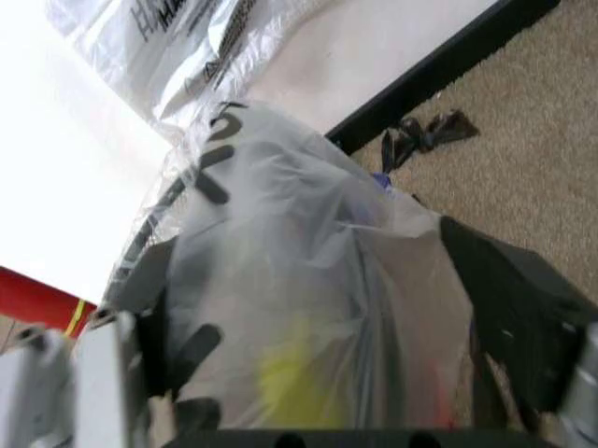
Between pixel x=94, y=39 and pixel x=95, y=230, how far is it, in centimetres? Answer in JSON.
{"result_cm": 40.9}
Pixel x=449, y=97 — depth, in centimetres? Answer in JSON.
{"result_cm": 42.1}
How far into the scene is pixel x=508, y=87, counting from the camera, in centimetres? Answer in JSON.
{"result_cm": 37.4}
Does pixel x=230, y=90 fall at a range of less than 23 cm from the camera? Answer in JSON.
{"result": false}
